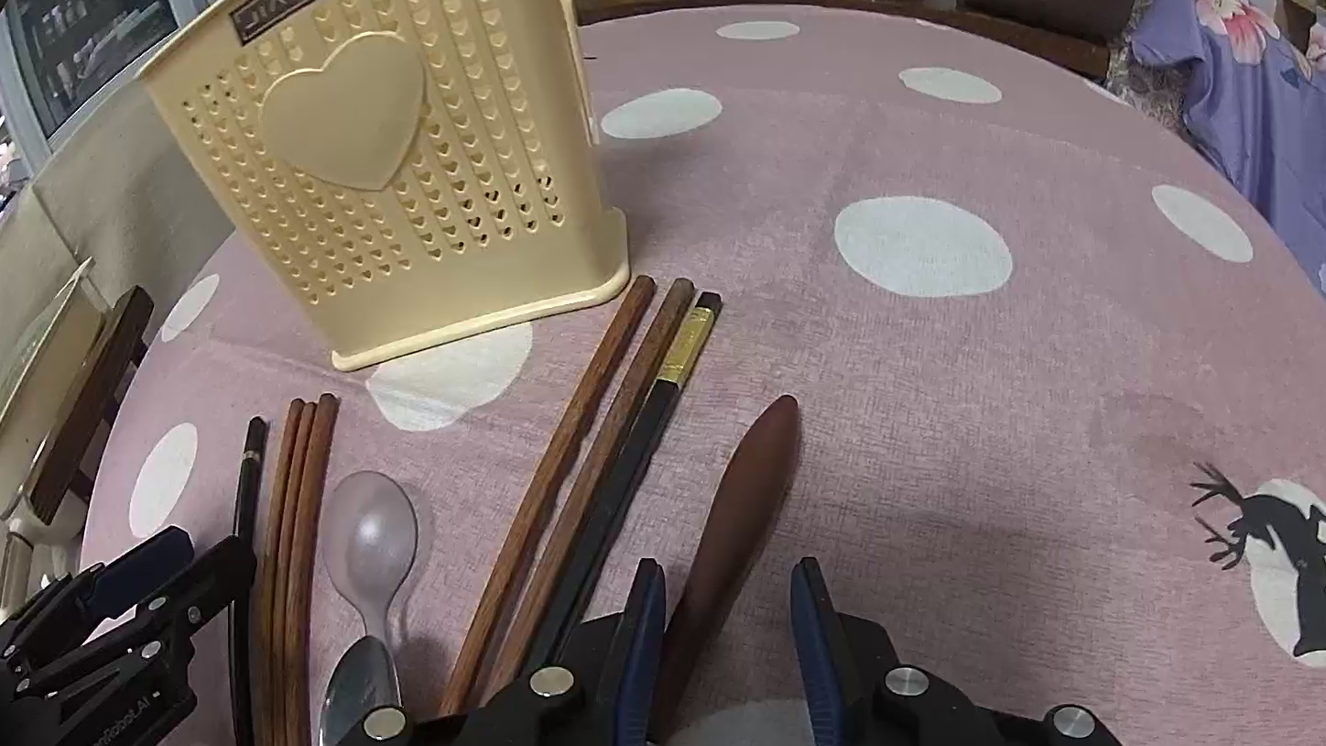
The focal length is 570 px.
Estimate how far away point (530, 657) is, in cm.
12.1
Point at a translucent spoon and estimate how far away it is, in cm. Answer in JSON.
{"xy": [369, 537], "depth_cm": 13.4}
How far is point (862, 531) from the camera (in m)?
0.138
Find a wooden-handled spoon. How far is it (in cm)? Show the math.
Location: (735, 502)
Edges: (694, 555), (746, 579)
Apparent size = √((746 - 694)² + (579 - 555)²) = 57 px
Physical size ≈ 1.4 cm
Depth = focal length × physical size / apparent size = 570 × 1.4 / 57 = 14.0 cm
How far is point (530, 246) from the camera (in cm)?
17.3
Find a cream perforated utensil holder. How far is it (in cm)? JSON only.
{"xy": [388, 152], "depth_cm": 12.9}
